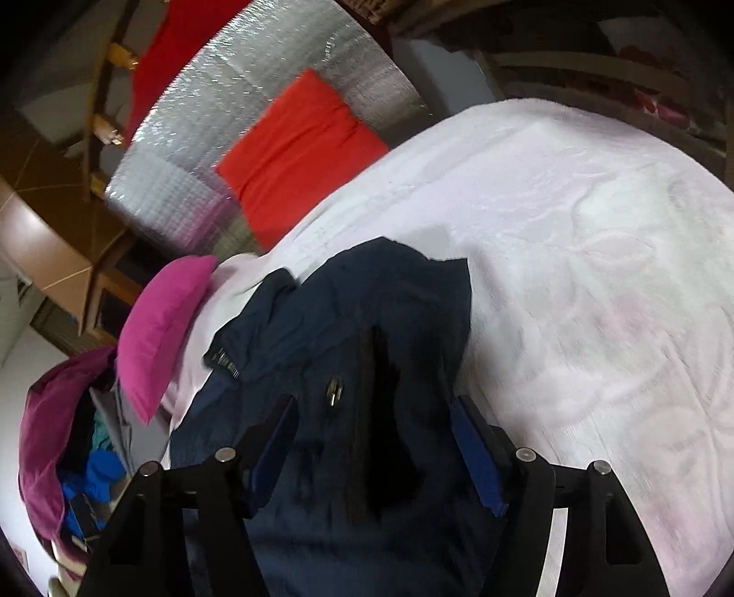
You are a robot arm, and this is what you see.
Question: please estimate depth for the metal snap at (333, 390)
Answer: ~170 mm

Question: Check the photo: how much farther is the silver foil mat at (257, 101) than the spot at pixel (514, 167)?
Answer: ~325 mm

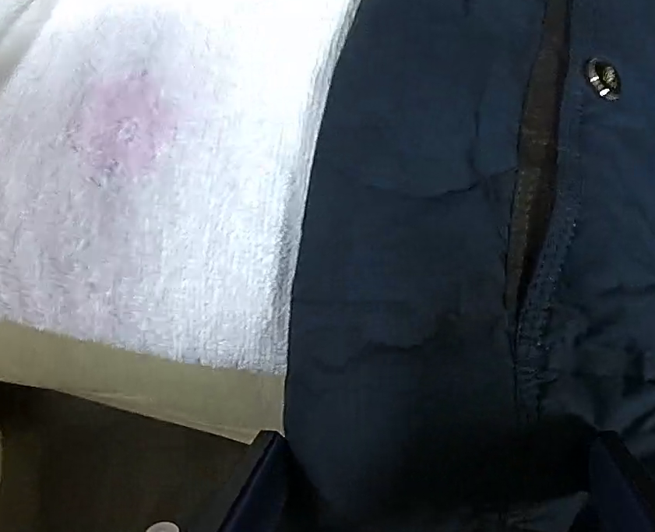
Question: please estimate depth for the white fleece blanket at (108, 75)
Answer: ~106 mm

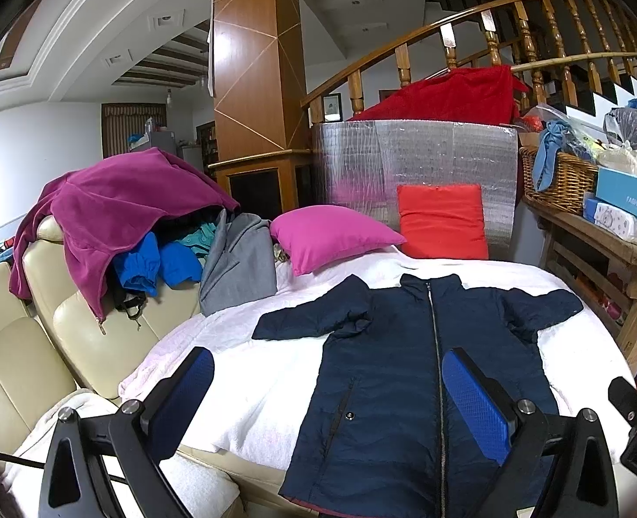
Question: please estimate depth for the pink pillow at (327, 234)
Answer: ~832 mm

